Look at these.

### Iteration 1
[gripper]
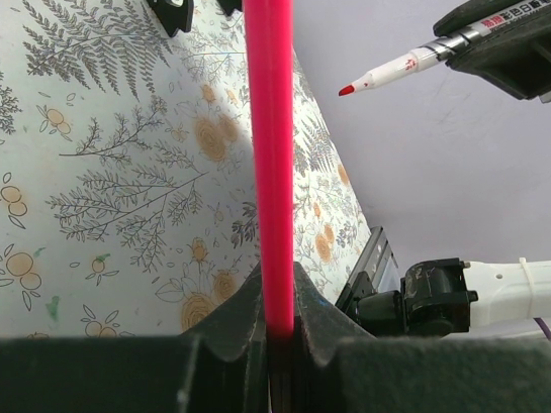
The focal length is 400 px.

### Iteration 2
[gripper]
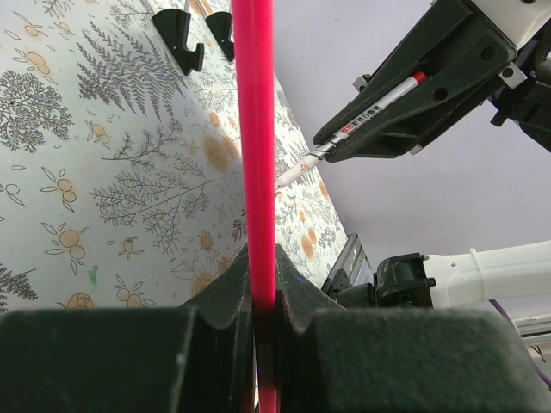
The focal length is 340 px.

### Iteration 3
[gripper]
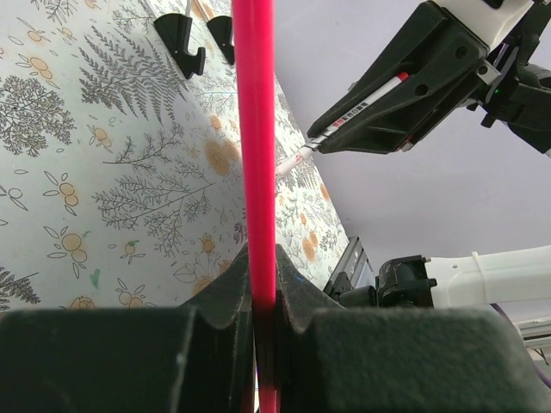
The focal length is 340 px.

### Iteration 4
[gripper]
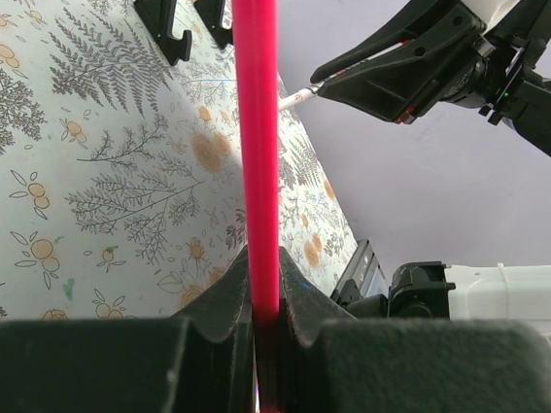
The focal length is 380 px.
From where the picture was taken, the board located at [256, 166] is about 3 inches away.
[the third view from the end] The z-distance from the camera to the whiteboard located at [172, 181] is 12 inches.
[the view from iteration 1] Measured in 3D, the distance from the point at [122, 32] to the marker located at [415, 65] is 10 inches.
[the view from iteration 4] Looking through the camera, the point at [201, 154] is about 15 inches away.
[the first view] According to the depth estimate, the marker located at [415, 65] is 7 inches from the camera.
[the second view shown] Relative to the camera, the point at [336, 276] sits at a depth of 23 inches.
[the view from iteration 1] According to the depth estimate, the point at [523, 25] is 6 inches from the camera.
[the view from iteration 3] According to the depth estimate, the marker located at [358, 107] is 10 inches from the camera.
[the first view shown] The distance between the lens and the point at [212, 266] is 13 inches.
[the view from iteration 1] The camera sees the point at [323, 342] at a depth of 3 inches.
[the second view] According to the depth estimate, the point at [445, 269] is 18 inches from the camera.
